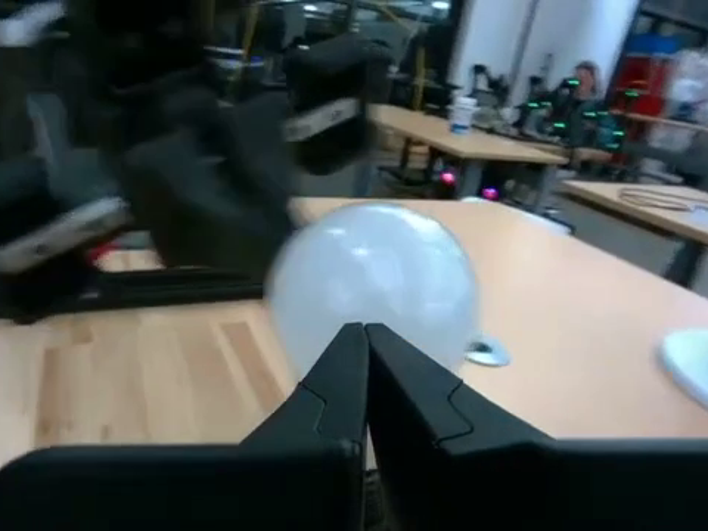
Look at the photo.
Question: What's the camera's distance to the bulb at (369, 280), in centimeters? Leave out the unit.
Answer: 12.4

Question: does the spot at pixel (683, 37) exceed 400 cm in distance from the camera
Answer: Yes.

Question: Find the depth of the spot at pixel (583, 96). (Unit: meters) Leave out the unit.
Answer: 3.294

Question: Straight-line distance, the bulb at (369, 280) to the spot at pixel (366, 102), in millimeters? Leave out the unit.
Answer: 135

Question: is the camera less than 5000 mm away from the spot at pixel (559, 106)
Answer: Yes.

